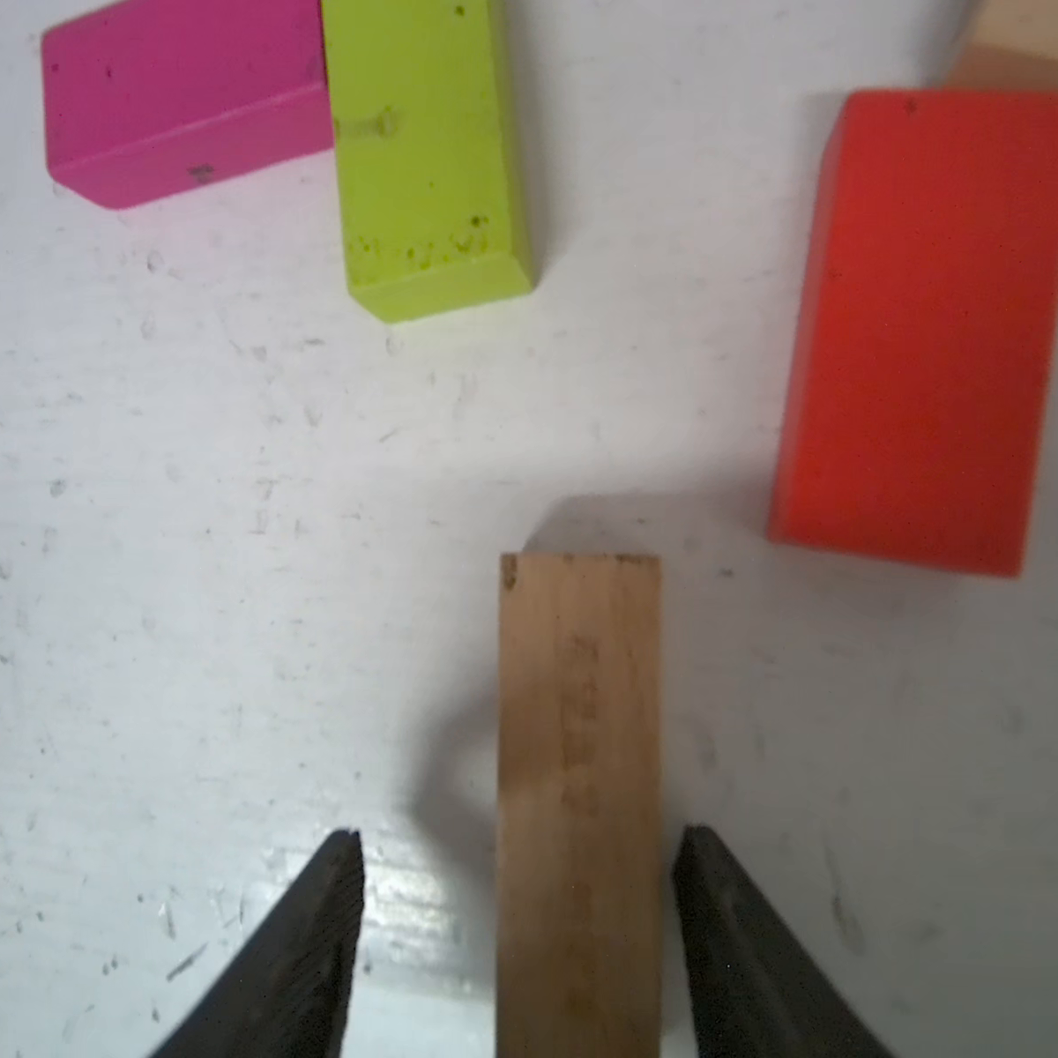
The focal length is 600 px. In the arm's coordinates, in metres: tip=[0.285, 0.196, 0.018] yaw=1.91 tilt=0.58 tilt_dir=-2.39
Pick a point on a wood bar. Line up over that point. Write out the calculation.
Wood bar: at (580, 733)
Where the gripper would land: (523, 862)
Error right in the image ≈ 0.010 m
Error up in the image ≈ 0.021 m
Image right, in the arm's axes = (cos(yaw), sin(yaw)) = (cos(1.91), sin(1.91)) = (-0.333, 0.943)
Image up, in the arm's axes = (-sin(yaw), cos(yaw)) = (-0.943, -0.333)
Move = error right × image right + error up × image up = 0.010 × (-0.333, 0.943) + 0.021 × (-0.943, -0.333) = (-0.023, 0.002) m
Goal = tip + move = (0.285, 0.196) + (-0.023, 0.002) = (0.262, 0.198) m
Length of the move = √((-0.023)² + 0.002²) = 0.023 m
Lined up before the move (within 0.02 m)? 0.023 ≥ 0.02, so no
